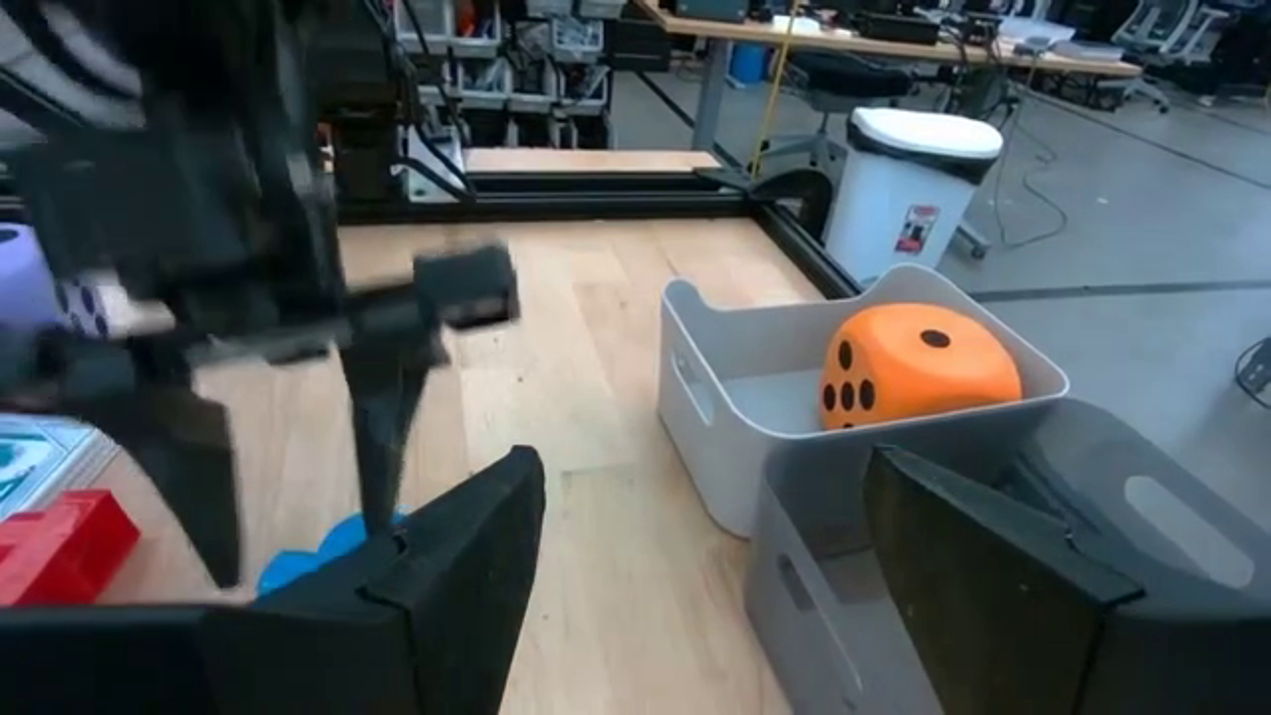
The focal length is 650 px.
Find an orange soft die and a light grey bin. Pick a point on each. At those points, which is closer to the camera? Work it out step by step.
Orange soft die: at (920, 364), depth ≈ 32.8 cm
Light grey bin: at (743, 356), depth ≈ 41.8 cm
Comparison: 32.8 < 41.8
Answer: orange soft die
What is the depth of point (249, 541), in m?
0.30
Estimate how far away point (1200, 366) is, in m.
2.14
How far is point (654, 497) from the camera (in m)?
0.35
